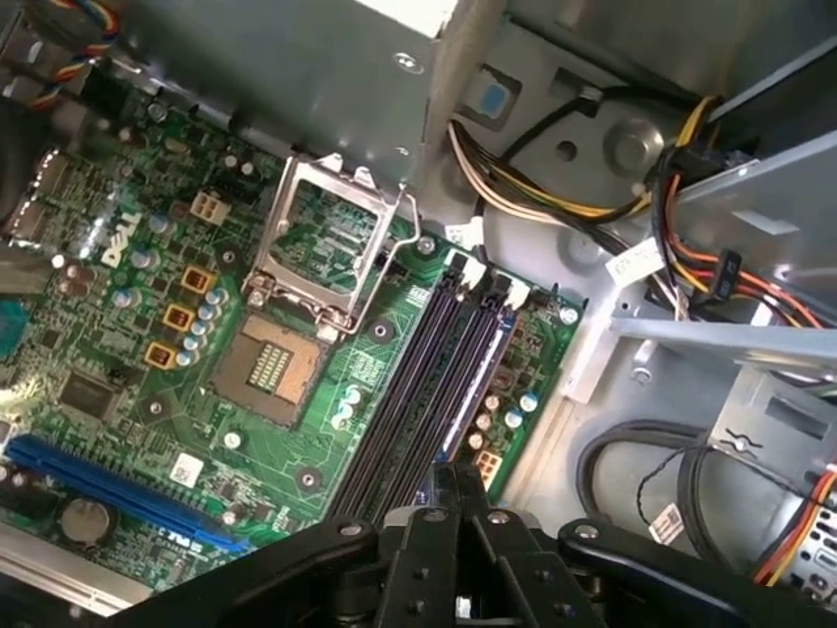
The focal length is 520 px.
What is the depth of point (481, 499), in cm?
12.8
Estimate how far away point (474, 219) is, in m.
0.23
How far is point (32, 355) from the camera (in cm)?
22.6
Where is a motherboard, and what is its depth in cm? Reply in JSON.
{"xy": [249, 359], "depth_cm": 22.8}
